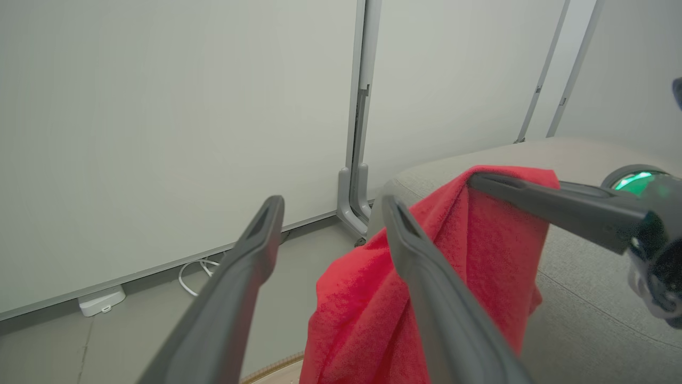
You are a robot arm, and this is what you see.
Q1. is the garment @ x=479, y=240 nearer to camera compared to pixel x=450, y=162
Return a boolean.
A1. true

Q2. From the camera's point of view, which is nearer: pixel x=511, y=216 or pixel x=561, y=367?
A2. pixel x=511, y=216

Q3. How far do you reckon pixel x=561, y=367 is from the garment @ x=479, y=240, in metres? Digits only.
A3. 0.323

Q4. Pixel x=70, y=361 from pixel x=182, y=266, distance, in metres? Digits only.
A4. 0.306

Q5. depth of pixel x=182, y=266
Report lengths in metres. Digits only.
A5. 0.762

